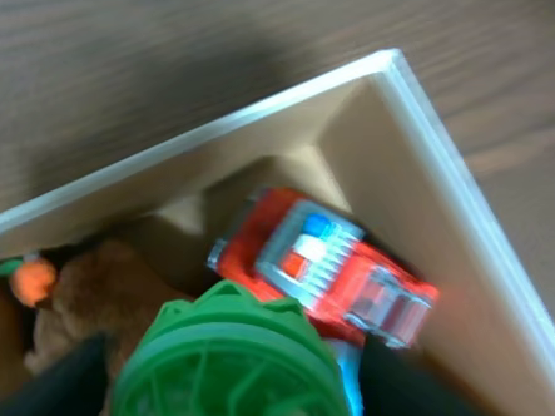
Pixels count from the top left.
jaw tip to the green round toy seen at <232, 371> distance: 25 millimeters
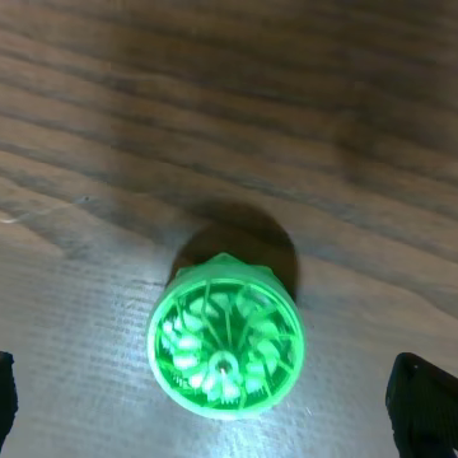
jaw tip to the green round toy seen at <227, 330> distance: 35 millimeters
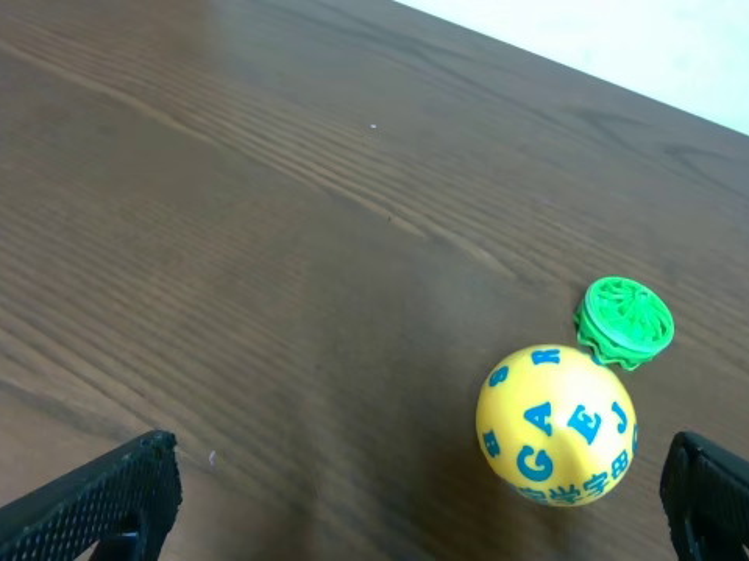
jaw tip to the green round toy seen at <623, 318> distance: 218 millimeters
